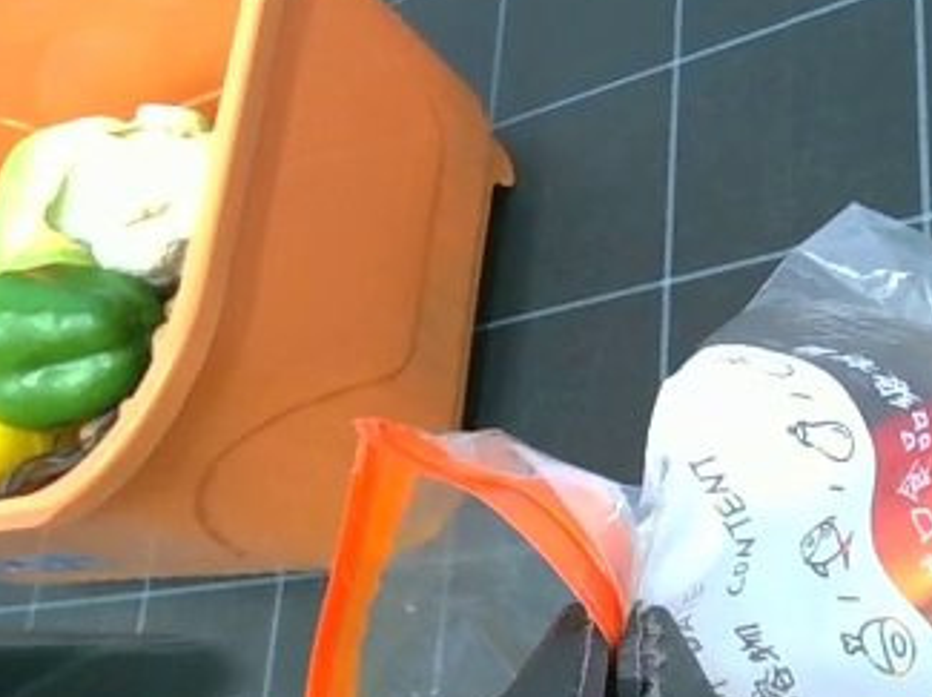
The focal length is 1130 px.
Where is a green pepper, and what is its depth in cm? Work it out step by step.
Position in the image: (47, 342)
Opposite edges: (53, 265), (53, 428)
Span in the image = 428 − 265 = 163 px
Actual span ≈ 7.4 cm
Depth = focal length × actual span ÷ span in the image = 1130 × 7.4 ÷ 163 = 51.3 cm
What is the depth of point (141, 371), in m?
0.51
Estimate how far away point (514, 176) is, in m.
0.53
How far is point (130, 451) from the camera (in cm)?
34.2
